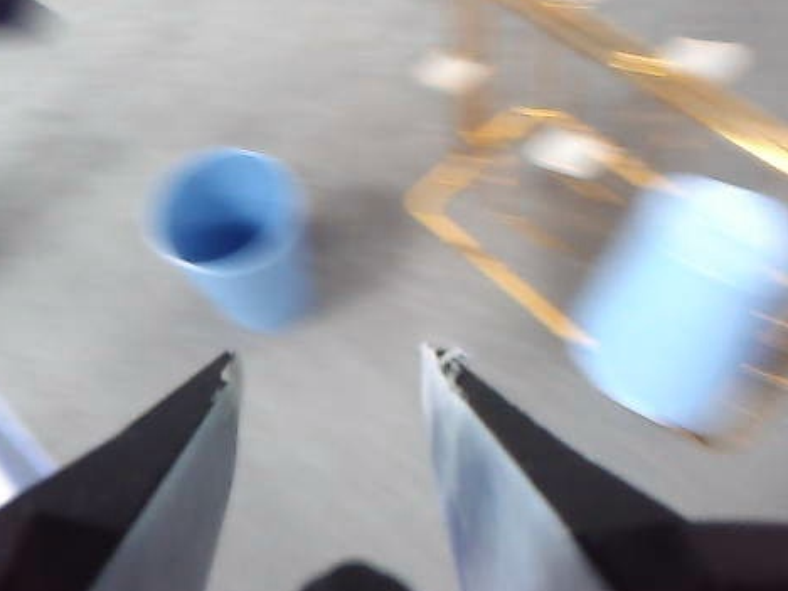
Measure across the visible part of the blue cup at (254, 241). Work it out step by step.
Physical size ≈ 12.3 cm
Opposite edges: (180, 167), (312, 299)
Size in pixels = √((312 - 180)² + (299 - 167)²) = 187 px
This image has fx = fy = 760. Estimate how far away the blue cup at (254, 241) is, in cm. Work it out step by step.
Depth = focal length × physical size / size in pixels = 760 × 12.3 / 187 = 50.0 cm
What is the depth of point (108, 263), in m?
0.54
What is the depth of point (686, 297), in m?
0.34
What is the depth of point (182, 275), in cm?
53.0
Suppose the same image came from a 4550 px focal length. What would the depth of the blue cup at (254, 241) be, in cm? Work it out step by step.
Depth = focal length × physical size / size in pixels = 4550 × 12.3 / 187 = 299.3 cm
